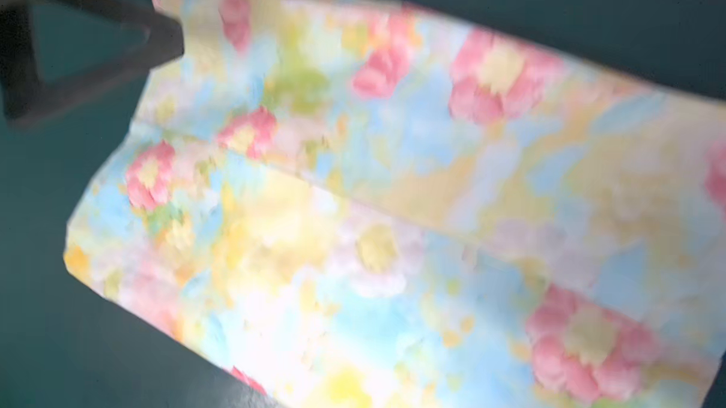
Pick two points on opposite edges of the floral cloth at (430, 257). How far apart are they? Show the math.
Physical span: about 36.4 cm
Edges: (115, 152), (720, 354)
Span in the image = sqrt((720 - 115)^2 + (354 - 152)^2) = 638 px
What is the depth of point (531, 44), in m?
0.213
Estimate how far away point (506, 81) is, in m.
0.196
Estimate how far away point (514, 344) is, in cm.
18.0
